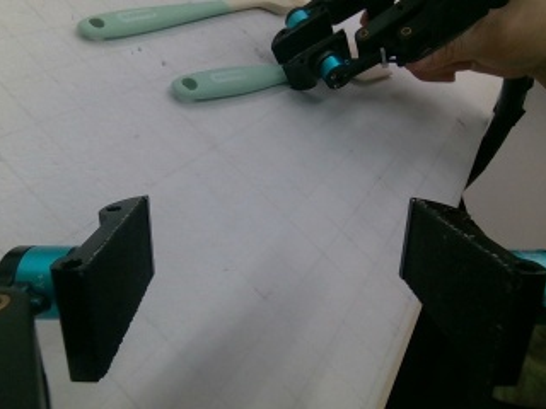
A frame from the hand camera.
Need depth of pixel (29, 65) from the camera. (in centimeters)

14.9 centimeters.

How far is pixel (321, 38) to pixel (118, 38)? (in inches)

4.9 inches.

